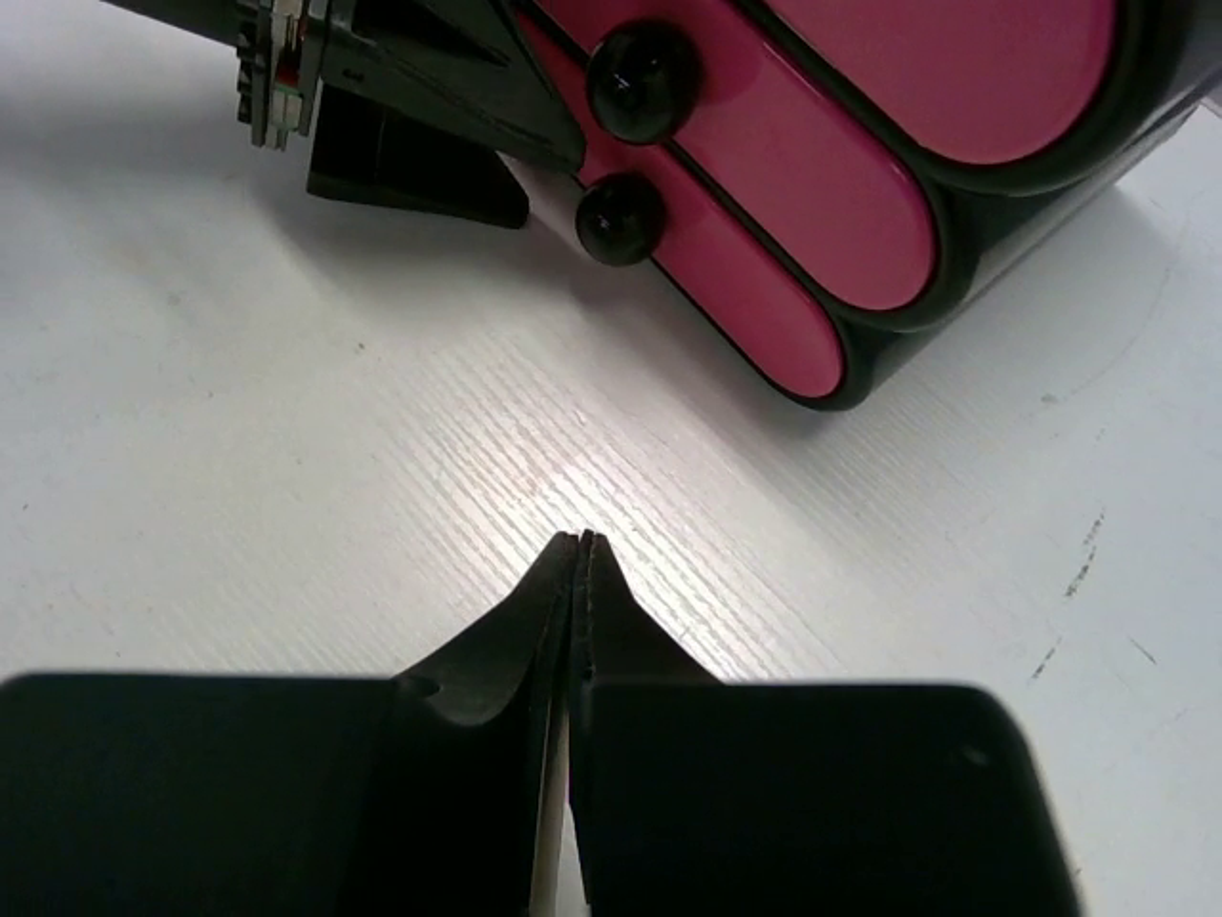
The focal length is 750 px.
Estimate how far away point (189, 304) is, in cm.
26.8
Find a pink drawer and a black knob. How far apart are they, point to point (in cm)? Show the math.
Pink drawer: pixel (774, 142), depth ~ 19.0 cm
Black knob: pixel (642, 75), depth ~ 19.2 cm
Difference across the image ~ 3.8 cm
Depth difference = 19.2 - 19.0 = 0.2 cm
Distance = sqrt(difference across the image**2 + depth difference**2) = sqrt(3.8**2 + 0.2**2) = 3.8 cm
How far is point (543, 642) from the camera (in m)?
0.092
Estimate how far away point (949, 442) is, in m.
0.275
